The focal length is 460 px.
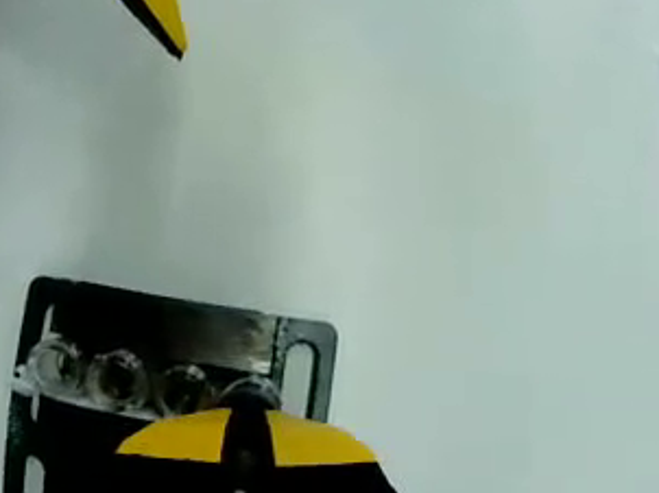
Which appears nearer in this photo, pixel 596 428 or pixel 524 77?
pixel 596 428

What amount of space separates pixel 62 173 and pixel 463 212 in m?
0.199

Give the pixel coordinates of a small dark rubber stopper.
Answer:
[252, 393]

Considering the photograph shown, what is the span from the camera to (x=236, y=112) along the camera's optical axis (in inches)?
8.51

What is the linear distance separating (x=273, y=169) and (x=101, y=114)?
0.299 feet

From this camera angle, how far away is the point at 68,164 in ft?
0.637

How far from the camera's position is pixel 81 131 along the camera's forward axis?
0.651 ft

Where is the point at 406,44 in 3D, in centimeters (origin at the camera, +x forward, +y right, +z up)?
(24.5, 4.8, 11.2)

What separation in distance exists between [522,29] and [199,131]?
0.221 metres

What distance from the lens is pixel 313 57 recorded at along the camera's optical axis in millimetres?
231

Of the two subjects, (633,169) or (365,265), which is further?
(633,169)

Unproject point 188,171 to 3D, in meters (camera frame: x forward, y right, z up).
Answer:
(0.205, -0.065, 0.034)

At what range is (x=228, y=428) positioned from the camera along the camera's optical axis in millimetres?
99

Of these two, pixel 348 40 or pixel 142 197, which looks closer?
pixel 142 197

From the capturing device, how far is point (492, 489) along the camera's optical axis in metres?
0.203

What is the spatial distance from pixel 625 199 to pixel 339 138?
192 millimetres

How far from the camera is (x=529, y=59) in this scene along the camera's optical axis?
0.262 m

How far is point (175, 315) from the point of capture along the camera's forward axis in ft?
0.492
